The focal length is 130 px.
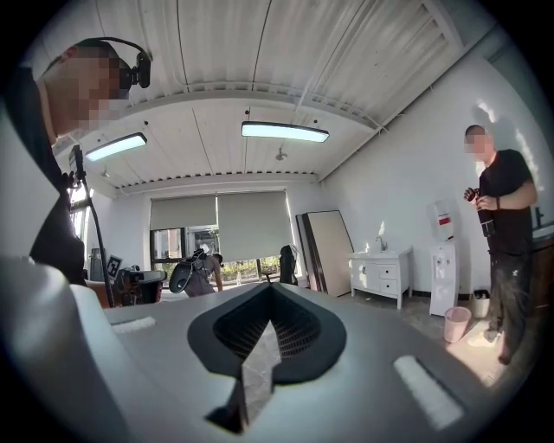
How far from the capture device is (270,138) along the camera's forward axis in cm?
196.4

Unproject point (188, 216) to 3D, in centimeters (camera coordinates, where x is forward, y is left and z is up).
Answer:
(267.8, 204.0, 5.4)

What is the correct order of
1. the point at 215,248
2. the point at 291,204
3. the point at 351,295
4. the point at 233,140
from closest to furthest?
the point at 233,140 < the point at 351,295 < the point at 215,248 < the point at 291,204

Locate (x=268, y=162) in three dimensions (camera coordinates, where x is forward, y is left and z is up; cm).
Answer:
(263.5, 16.6, 121.0)

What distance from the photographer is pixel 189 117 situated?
1.236 meters

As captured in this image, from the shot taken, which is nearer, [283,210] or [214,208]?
[214,208]

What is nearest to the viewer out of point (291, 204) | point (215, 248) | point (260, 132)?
point (260, 132)

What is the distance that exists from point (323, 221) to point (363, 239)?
0.921 metres

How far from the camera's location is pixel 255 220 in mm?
3005

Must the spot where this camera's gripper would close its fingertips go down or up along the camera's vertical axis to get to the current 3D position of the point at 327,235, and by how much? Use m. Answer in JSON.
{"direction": "down", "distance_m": 0.301}

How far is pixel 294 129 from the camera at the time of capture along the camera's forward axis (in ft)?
4.606

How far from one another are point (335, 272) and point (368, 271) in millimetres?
694

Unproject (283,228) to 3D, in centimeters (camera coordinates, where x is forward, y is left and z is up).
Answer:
(311.8, -16.6, -23.6)

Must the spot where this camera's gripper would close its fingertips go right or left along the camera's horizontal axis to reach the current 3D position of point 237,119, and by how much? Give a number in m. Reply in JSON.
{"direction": "left", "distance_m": 0.524}

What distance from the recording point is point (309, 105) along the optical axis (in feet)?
4.127

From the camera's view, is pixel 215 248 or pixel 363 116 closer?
pixel 363 116

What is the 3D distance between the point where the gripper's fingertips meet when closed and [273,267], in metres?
3.032

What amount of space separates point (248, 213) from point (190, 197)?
4.880 ft

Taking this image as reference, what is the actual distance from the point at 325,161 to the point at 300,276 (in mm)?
2747

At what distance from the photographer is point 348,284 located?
2.311m

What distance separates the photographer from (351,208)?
2.627 m

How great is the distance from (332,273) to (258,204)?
2.241 m

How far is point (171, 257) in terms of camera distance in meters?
2.498

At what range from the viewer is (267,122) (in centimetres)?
129.8

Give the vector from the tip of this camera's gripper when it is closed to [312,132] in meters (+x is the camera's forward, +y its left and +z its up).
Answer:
(1.387, -0.471, 1.183)

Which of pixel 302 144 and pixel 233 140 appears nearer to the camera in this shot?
pixel 233 140

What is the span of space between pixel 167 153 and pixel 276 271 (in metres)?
3.245
